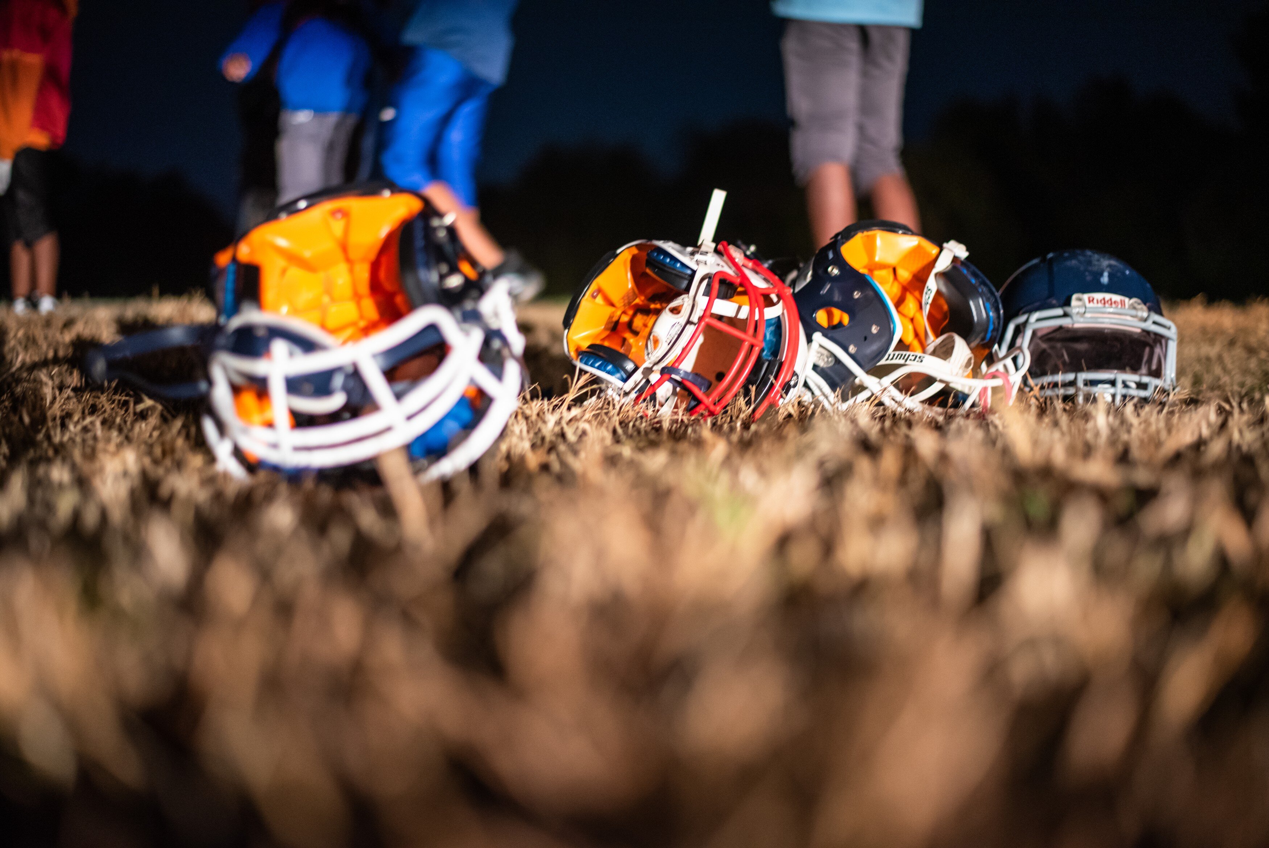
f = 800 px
Prompt: width check, the navy blue football helmet at (900, 323) vs 5.6 inches: is it wider
True or false?
Response: true

Prompt: Next: overall length of the white tag on helmet at (1108, 303). [inches]
Response: 4.0 inches

Prompt: wondering how long the navy blue football helmet at (900, 323) is
[inches]
Response: 11.9 inches

Prompt: how far apart the helmet shell at (1073, 281) and the navy blue football helmet at (900, 323)
[inches]
Response: 11.4 inches

